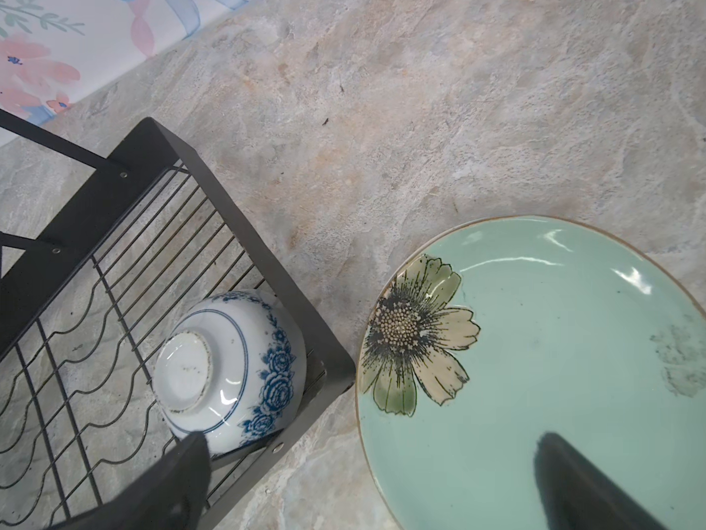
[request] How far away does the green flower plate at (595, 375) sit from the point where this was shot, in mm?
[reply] Maybe 196 millimetres.
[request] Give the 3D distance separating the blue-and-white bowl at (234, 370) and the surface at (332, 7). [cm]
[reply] Somewhere around 35 centimetres.
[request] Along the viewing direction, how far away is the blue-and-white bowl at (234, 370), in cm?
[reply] The blue-and-white bowl at (234, 370) sits about 20 centimetres away.
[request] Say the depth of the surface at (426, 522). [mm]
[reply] Around 201 millimetres.
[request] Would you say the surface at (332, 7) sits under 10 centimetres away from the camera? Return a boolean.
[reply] false
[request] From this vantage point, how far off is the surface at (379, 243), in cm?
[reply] Around 28 centimetres.
